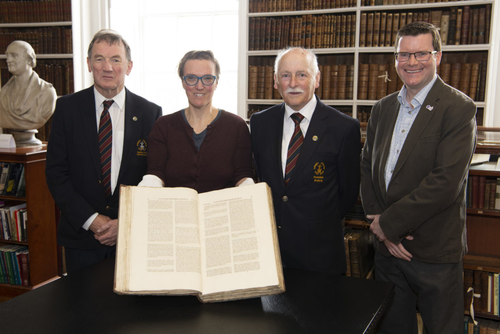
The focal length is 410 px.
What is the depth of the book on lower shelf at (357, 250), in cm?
241.0
